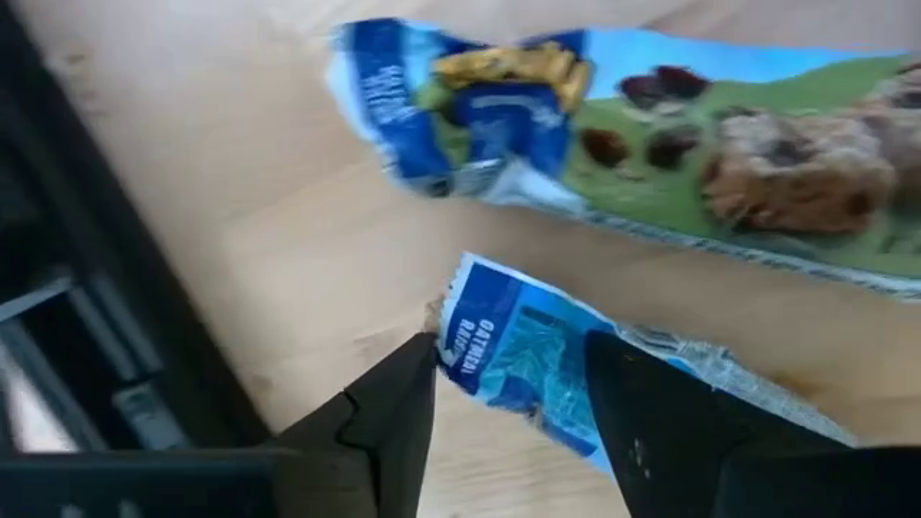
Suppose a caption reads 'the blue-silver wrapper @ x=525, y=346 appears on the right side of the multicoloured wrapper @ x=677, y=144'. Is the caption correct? no
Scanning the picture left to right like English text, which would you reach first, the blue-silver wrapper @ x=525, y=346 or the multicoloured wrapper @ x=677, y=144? the blue-silver wrapper
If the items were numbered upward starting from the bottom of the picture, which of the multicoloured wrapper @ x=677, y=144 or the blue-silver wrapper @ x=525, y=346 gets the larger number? the multicoloured wrapper
